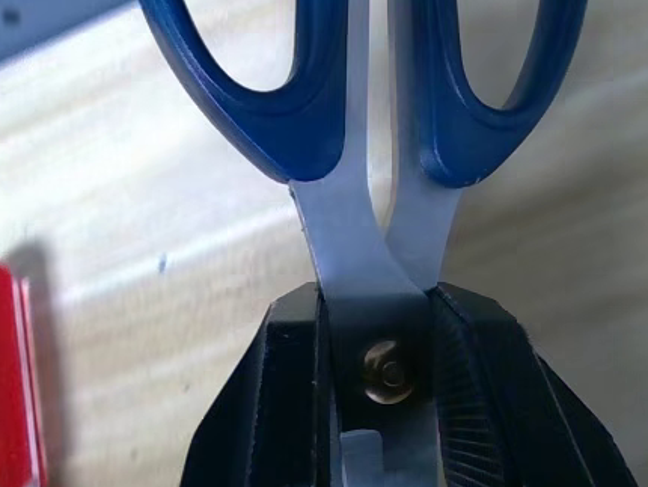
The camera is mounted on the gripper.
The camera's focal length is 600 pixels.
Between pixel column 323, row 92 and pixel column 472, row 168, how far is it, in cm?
Around 2.5 centimetres

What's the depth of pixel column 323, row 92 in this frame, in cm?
Around 8.3 centimetres

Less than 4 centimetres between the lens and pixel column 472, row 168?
No

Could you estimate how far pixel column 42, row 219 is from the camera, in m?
Around 0.193 metres

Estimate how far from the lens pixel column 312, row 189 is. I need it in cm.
Around 8.7 centimetres

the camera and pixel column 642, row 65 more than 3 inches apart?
Yes

